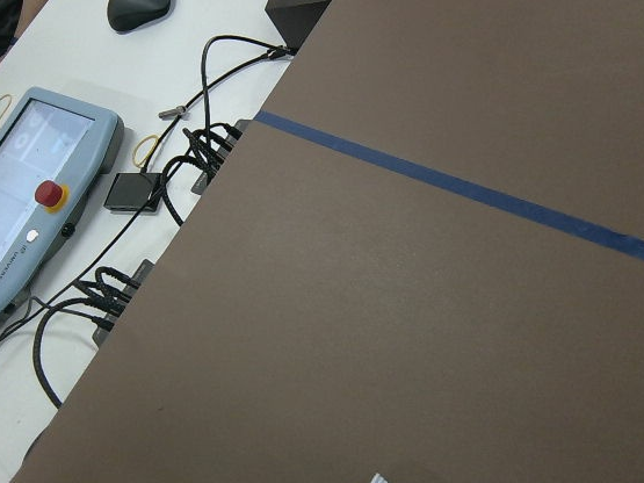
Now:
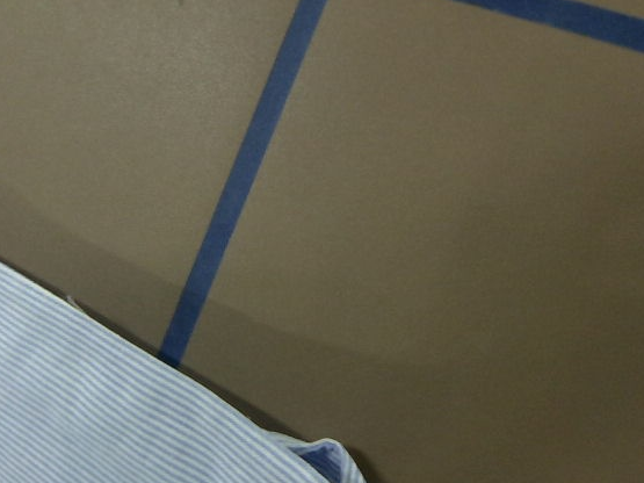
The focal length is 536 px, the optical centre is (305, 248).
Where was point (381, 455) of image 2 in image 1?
out of view
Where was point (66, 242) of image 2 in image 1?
out of view
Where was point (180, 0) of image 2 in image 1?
out of view
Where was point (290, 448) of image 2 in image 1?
out of view
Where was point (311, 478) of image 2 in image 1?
out of view
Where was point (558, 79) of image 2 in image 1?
out of view
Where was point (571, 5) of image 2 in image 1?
out of view
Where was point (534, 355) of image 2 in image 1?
out of view
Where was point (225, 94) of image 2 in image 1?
out of view
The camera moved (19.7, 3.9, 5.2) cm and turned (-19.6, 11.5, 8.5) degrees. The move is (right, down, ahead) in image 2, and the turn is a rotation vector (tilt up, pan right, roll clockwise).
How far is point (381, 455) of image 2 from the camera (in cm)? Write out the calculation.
Match in image 1: out of view, so can't triangulate
Depth by eye ~ 17.9 cm
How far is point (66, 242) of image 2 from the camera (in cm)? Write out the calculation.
Match in image 1: out of view, so can't triangulate
Depth by eye ~ 21.8 cm
